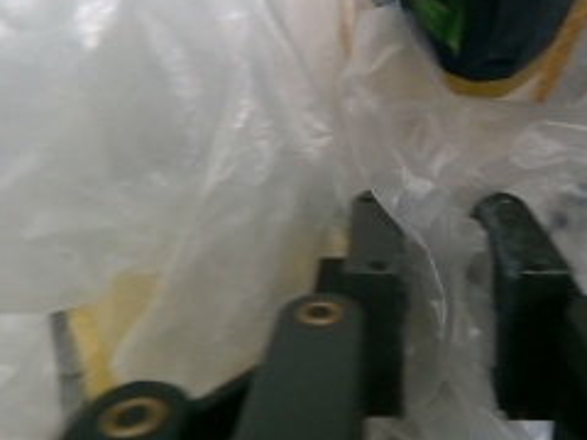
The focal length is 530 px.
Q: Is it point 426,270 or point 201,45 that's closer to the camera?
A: Pretty sure it's point 426,270.
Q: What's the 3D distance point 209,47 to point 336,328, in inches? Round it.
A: Estimated: 4 in.
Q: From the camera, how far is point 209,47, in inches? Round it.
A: Somewhere near 5 in.
